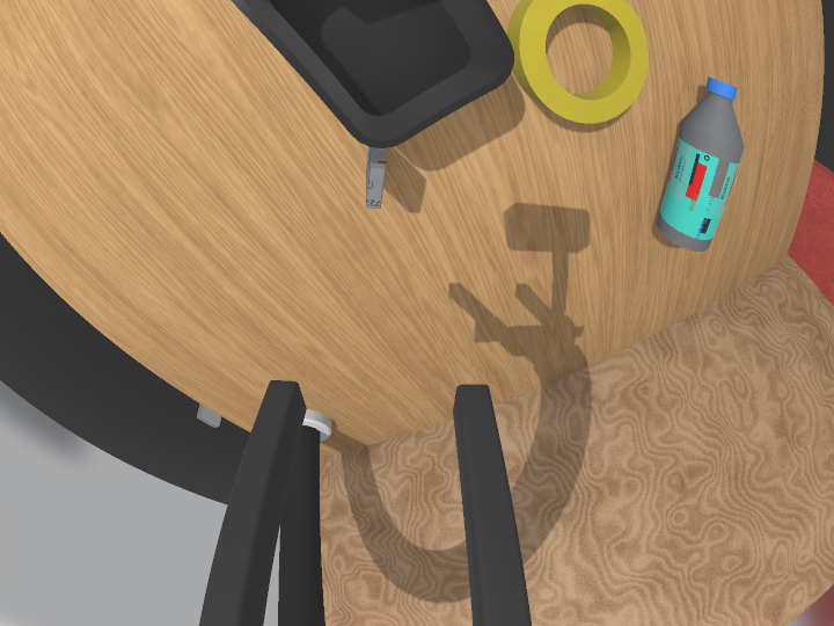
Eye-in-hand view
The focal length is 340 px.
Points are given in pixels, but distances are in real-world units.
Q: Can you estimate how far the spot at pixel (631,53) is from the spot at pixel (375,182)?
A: 221 millimeters
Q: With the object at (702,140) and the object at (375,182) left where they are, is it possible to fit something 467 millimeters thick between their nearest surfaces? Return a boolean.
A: false
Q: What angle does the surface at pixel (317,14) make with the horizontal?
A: 0°
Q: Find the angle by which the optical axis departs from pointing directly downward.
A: 46°
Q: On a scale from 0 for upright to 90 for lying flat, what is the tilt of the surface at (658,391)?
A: 0°
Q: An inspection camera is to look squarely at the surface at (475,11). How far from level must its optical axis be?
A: 0°
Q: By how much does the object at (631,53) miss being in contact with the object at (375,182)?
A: 110 millimeters
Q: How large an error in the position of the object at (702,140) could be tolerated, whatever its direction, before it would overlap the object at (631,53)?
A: 68 millimeters
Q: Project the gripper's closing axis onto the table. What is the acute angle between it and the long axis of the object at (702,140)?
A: 82°
